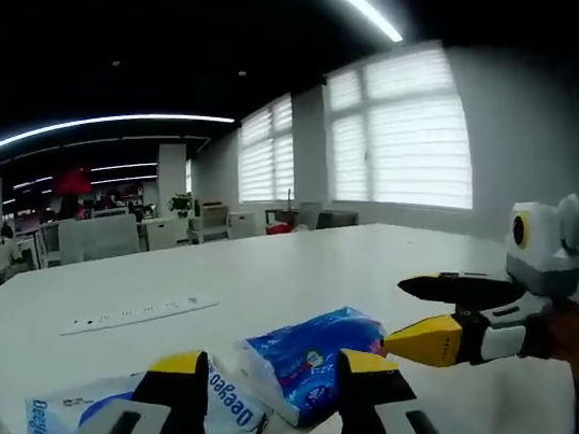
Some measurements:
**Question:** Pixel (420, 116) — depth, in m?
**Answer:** 1.79 metres

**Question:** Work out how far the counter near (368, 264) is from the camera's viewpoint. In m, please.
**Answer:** 0.61 metres

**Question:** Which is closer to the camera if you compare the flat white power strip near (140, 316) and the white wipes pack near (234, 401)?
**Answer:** the white wipes pack

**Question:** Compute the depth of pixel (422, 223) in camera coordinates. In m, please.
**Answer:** 1.84 metres

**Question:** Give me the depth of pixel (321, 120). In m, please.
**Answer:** 2.74 metres

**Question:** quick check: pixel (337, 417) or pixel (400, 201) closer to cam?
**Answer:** pixel (337, 417)

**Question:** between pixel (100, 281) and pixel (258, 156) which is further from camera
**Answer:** pixel (258, 156)

